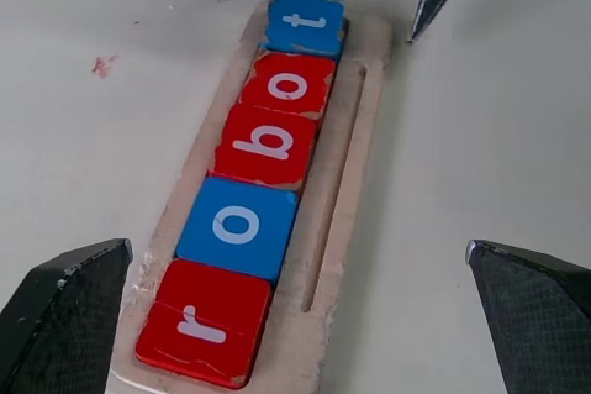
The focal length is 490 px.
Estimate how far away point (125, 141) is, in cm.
17.1
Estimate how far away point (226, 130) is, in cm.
16.7
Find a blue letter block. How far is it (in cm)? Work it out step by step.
Position in the image: (238, 225)
Endpoints: (190, 213), (288, 239)
Size in pixels = sqrt((288 - 190)^2 + (239 - 213)^2) = 101 px
True size ≈ 3.1 cm
Distance = focal length * true size / size in pixels = 490 * 3.1 / 101 = 15.0 cm
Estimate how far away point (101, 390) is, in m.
0.085
